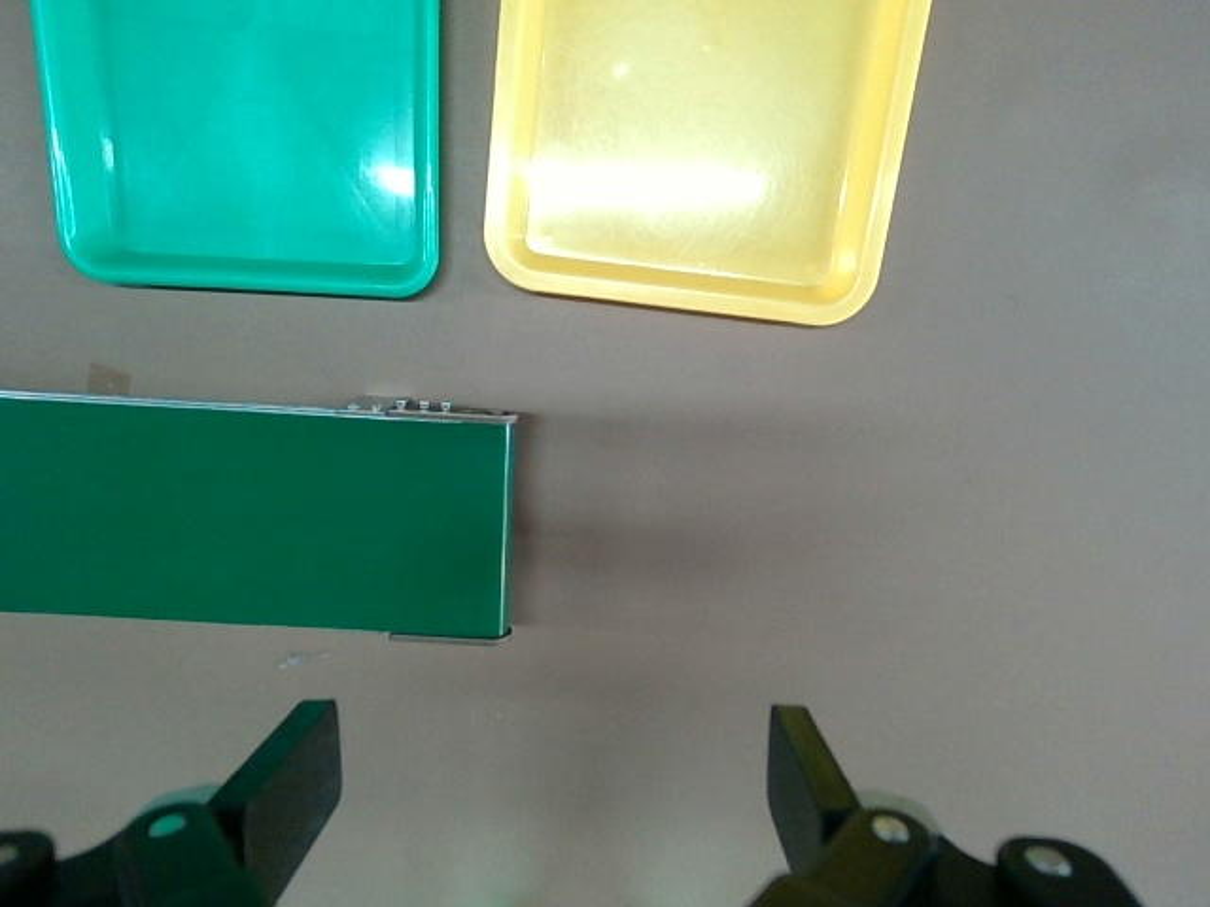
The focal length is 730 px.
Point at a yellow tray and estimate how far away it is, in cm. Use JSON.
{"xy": [694, 152], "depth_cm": 49.5}
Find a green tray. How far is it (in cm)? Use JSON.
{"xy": [241, 142], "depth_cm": 49.2}
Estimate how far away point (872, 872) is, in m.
0.095
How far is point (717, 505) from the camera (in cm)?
55.5
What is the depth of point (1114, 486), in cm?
55.3
